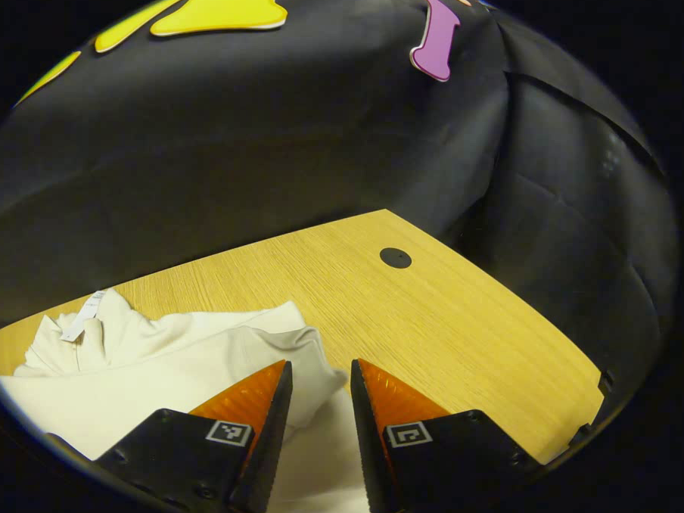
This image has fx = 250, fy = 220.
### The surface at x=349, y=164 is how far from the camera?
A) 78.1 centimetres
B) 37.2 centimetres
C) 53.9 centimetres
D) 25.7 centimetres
B)

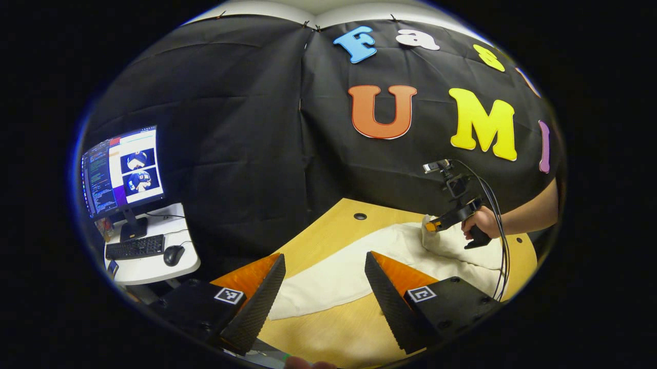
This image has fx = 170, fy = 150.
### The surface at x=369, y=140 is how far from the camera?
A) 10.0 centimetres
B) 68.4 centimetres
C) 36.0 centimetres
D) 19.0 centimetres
B)

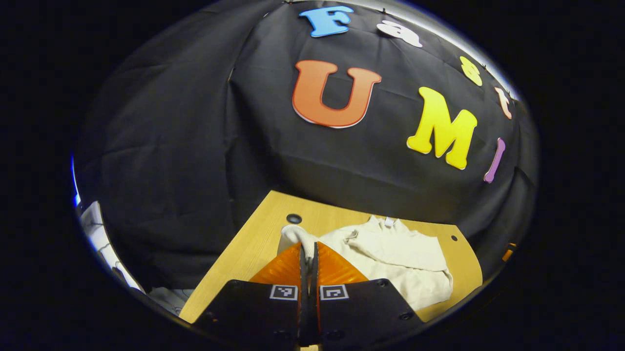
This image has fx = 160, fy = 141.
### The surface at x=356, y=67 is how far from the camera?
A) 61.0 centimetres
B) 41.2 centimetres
B)

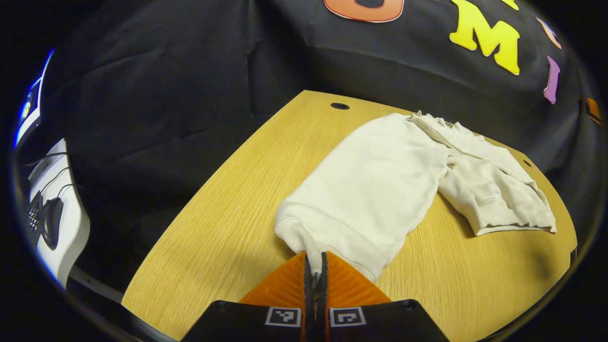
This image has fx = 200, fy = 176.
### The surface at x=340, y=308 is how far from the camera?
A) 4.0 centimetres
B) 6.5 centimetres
B)

